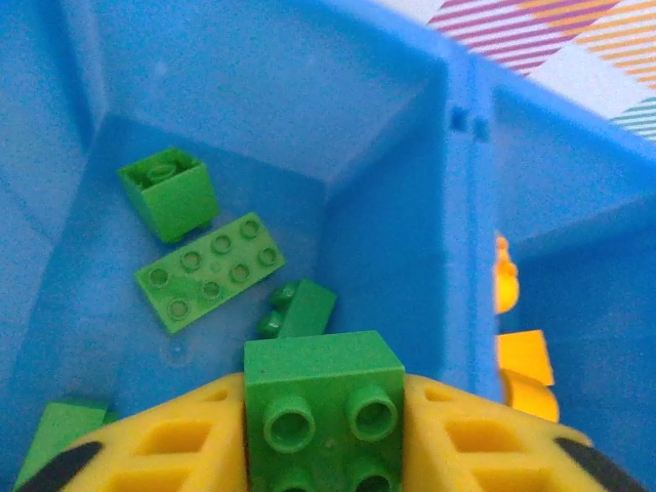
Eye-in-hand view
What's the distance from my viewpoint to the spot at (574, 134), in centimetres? I'd estimate 17.8 cm.
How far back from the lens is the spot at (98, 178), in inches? 7.5 in, roughly.
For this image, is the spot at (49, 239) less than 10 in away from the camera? Yep
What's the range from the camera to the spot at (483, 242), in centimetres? Roughly 13.3 cm.
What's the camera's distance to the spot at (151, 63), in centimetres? The spot at (151, 63) sits about 16.3 cm away.
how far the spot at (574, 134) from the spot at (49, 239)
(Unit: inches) ~9.1 in
